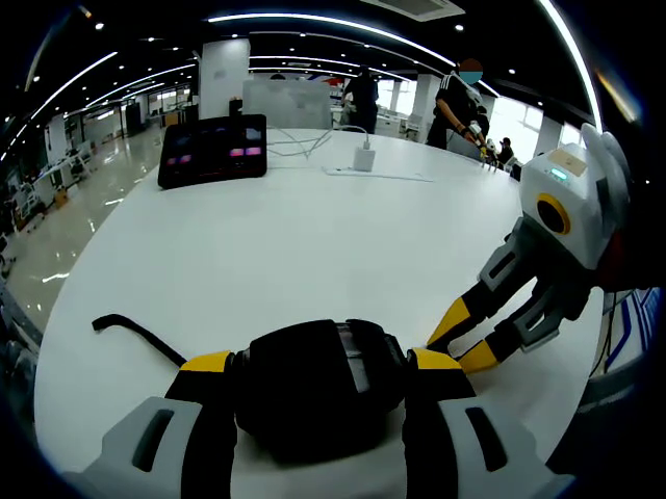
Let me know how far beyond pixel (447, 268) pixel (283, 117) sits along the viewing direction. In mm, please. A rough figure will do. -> That's about 662 mm.
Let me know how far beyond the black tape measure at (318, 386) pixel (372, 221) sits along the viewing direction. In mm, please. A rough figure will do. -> That's about 247 mm.
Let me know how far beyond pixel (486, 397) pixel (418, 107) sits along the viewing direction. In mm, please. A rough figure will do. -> That's about 4619 mm.
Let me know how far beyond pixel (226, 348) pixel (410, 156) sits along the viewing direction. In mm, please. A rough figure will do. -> That's about 591 mm.
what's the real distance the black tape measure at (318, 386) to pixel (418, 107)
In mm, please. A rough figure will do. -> Just about 6712 mm.
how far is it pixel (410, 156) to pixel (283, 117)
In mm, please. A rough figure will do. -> They're about 631 mm apart.
